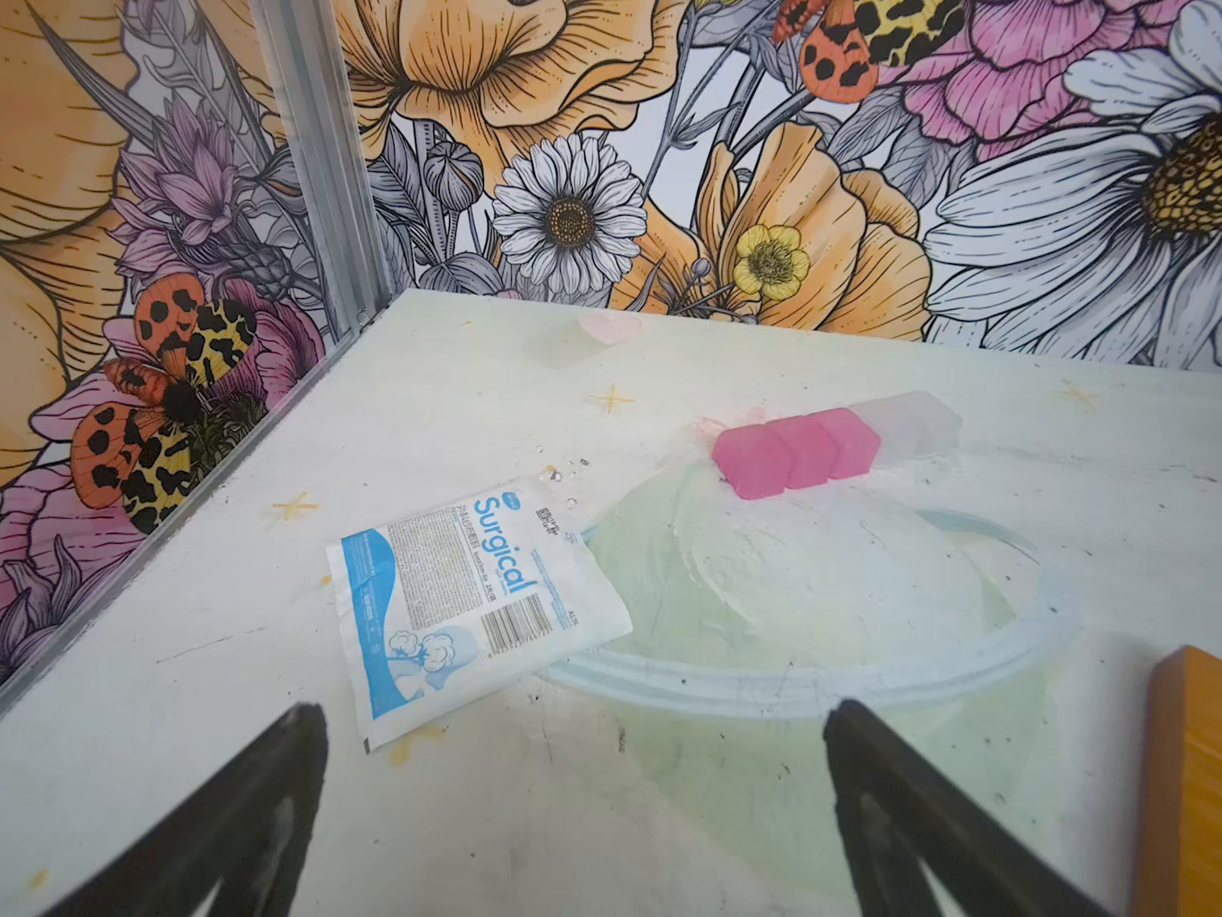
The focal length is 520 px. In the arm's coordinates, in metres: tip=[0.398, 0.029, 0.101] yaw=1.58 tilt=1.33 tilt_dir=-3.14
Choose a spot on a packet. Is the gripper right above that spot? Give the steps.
Packet: at (466, 604)
Where the gripper would land: (574, 877)
Offset right in the image: about -0.047 m
Offset up in the image: about 0.086 m
Image right, in the arm's axes = (cos(yaw), sin(yaw)) = (cos(1.58), sin(1.58)) = (-0.009, 1.000)
Image up, in the arm's axes = (-sin(yaw), cos(yaw)) = (-1.000, -0.009)
Move = offset right * image right + offset up * image up = -0.047 * (-0.009, 1.000) + 0.086 * (-1.000, -0.009) = (-0.086, -0.048) m
Target = tip + move = (0.398, 0.029) + (-0.086, -0.048) = (0.312, -0.019) m
Distance to move = sqrt((-0.086)^2 + (-0.048)^2) = 0.098 m
Lined up (within 0.02 m)? 0.098 >= 0.02, so no
